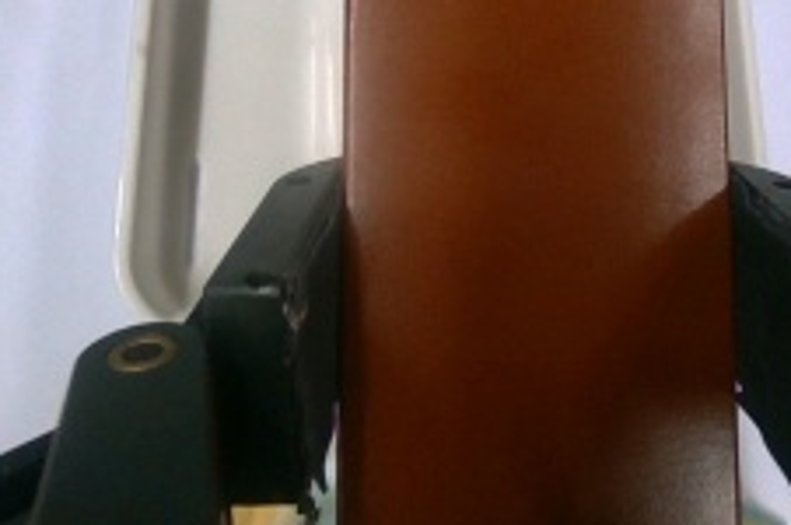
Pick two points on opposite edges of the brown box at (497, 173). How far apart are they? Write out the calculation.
Actual size ≈ 4.4 cm
Endpoints: (348, 173), (726, 173)
Size in the image = 726 − 348 = 378 px
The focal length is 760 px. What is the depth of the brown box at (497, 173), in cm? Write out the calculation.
Depth = focal length × actual size / size in the image = 760 × 4.4 / 378 = 8.8 cm
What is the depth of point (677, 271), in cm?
8.5
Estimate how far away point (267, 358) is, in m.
0.068
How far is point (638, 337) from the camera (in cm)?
8.3
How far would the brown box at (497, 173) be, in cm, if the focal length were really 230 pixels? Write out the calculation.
Depth = focal length × actual size / size in the image = 230 × 4.4 / 378 = 2.7 cm
